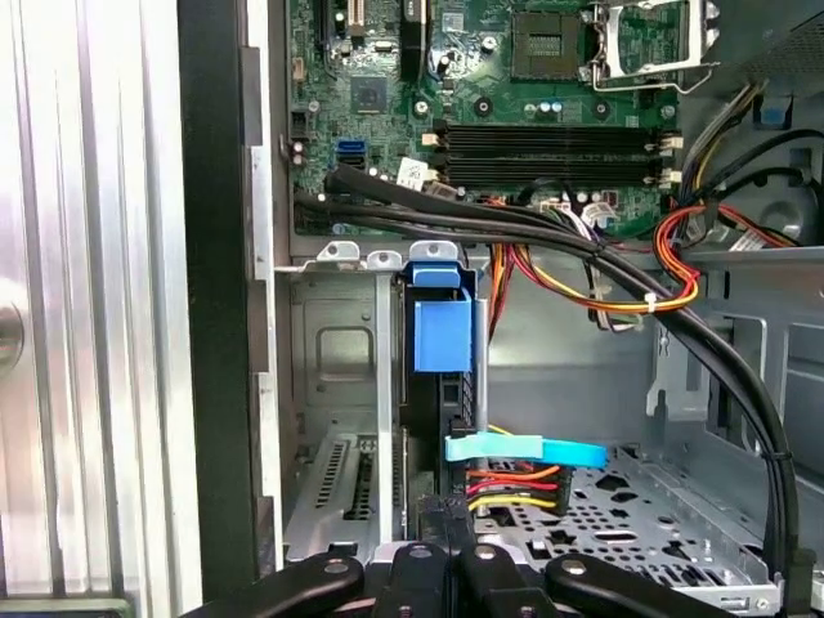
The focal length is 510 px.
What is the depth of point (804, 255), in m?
0.219
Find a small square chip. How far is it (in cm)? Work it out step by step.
Location: (545, 37)
Opposite edges: (513, 45), (577, 45)
Size in pixels = 577 - 513 = 64 px
Physical size: about 4.0 cm
Distance = focal length * physical size / size in pixels = 510 * 4.0 / 64 = 31.9 cm
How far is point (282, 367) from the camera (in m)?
0.300
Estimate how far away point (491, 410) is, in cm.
35.2
